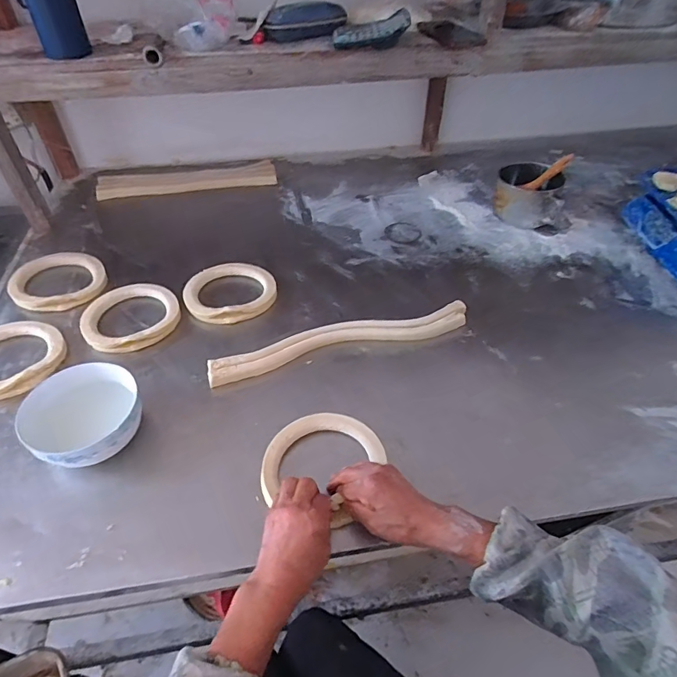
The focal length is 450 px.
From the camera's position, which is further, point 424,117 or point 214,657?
point 424,117

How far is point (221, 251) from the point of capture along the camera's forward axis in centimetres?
97.2

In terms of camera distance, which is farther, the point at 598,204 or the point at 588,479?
the point at 598,204

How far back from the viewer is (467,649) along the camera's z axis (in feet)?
3.746

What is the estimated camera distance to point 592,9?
2.815 ft

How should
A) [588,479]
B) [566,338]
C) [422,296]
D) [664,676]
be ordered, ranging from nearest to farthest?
[664,676] → [588,479] → [566,338] → [422,296]

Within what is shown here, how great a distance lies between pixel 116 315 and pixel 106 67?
17.97 inches

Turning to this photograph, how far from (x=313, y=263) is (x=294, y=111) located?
2.119 ft

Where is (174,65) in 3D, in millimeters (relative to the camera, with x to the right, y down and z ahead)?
(-311, -518, 861)

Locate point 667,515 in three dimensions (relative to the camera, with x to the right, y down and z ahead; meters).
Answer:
(0.830, 0.446, 1.142)

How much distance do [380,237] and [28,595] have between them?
847mm

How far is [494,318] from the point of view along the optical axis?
83.2 centimetres

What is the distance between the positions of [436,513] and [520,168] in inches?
31.17

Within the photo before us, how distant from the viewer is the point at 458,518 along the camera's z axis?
495 millimetres

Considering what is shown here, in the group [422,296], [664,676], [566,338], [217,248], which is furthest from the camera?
[217,248]

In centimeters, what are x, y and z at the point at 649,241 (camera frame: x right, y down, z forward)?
(60.9, -19.0, 89.1)

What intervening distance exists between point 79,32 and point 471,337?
35.91 inches

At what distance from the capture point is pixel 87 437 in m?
0.619

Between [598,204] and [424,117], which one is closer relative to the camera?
[598,204]

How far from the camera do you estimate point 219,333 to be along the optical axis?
32.22 inches

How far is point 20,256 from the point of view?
3.289 ft

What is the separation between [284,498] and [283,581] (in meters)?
0.090

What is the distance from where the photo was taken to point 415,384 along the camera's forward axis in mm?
726
